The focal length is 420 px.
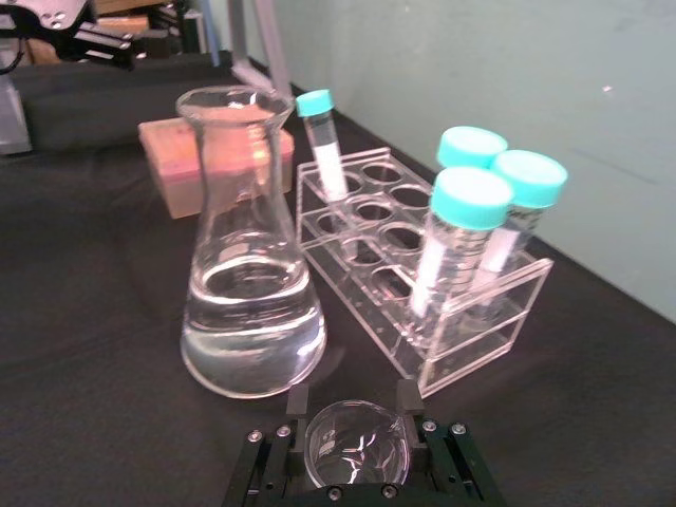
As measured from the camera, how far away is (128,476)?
7.57 inches

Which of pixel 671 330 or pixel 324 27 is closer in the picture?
pixel 671 330

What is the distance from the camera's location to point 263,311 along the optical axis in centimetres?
20.4

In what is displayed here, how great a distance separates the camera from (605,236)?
0.587 meters

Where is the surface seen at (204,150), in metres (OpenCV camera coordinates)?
(-0.050, -0.039, 0.157)

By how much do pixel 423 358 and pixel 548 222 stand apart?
533 mm

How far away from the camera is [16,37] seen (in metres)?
0.291

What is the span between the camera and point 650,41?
0.470 metres

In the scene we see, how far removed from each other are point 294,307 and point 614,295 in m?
0.254

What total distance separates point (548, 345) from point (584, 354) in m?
0.023

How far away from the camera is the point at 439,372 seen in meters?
0.243

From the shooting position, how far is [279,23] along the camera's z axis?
111.2cm

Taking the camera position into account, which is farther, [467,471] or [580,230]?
[580,230]

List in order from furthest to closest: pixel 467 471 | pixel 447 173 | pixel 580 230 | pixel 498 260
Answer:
1. pixel 580 230
2. pixel 498 260
3. pixel 447 173
4. pixel 467 471

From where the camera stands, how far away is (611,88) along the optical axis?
518 mm

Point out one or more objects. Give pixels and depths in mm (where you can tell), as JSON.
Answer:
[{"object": "tube rack", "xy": [425, 372], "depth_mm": 223}, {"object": "beaker", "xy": [356, 451]}, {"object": "conical flask", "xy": [251, 295], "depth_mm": 199}]

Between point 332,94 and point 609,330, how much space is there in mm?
884

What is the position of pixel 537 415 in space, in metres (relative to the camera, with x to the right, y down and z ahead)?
(0.114, 0.092, 0.235)
